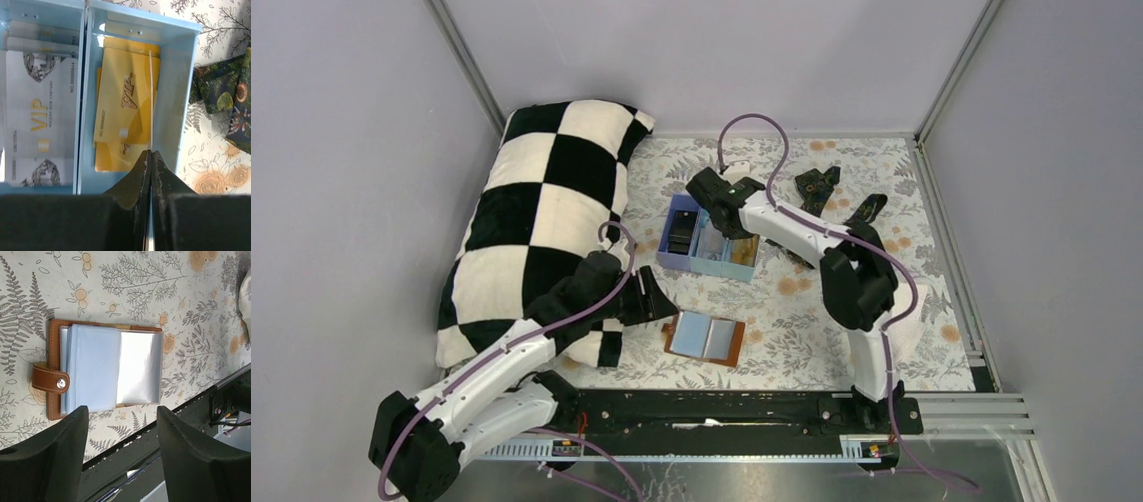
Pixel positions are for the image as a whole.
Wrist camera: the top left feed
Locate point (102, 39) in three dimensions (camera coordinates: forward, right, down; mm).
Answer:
(205, -20, -76)

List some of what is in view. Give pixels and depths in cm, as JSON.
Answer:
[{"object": "thin credit card", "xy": [151, 94], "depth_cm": 21.8}]

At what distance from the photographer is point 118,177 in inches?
9.04

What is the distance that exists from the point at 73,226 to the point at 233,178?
278 mm

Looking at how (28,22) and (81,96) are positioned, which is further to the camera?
(28,22)

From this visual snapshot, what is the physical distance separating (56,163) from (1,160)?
0.139ft

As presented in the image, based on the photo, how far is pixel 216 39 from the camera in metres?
0.227

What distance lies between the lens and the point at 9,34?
187 mm

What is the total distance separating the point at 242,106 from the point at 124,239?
205 millimetres

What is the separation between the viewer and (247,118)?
0.210 metres

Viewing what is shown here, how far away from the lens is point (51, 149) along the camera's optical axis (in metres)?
0.204

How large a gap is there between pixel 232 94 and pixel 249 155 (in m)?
0.099

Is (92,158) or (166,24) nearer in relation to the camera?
(166,24)

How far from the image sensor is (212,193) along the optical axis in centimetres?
26.5

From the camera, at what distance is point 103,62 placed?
8.04 inches

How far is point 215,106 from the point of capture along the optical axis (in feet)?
0.692

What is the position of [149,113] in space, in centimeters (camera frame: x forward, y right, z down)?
(22.2, 2.4, -1.2)

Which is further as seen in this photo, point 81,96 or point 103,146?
point 103,146
